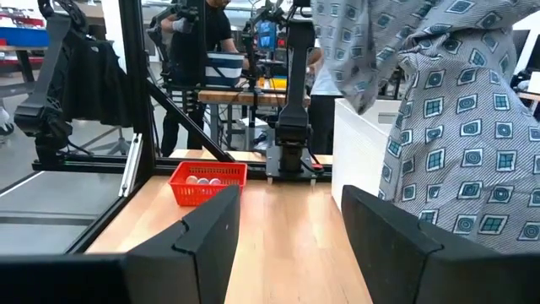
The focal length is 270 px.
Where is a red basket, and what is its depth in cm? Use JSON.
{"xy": [191, 193], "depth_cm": 54.4}
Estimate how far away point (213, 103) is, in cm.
191.6
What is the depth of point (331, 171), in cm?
72.1
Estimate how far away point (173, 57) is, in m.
1.84
